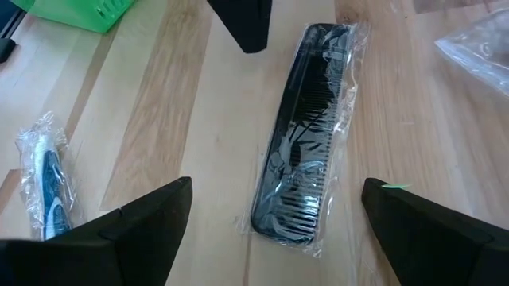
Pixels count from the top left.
In the eye-in-hand camera, how far vertically is the comb at (306,130) from the gripper's approach line (cm)? Leave out the unit. Use signs: + is up.

1.6

What's the camera depth reading for the comb at (306,130) (cm)? Leave out the unit.

13.1

Gripper needs to go left or right to reach the comb at (306,130)?

right

